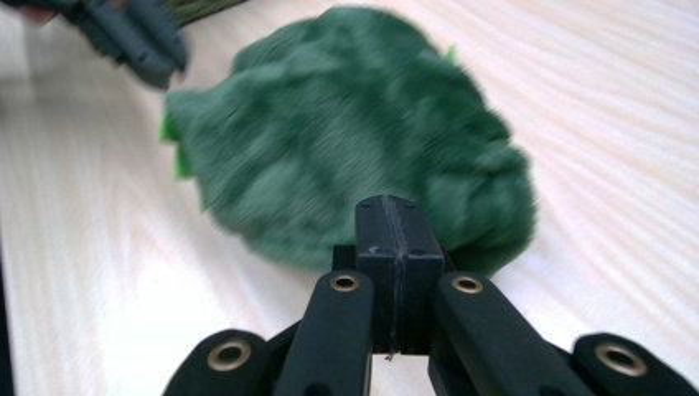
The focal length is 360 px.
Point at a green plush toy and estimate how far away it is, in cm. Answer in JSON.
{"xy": [343, 119], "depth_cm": 14.6}
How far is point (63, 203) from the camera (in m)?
0.223
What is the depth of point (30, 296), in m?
0.188
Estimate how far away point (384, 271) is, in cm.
7.6
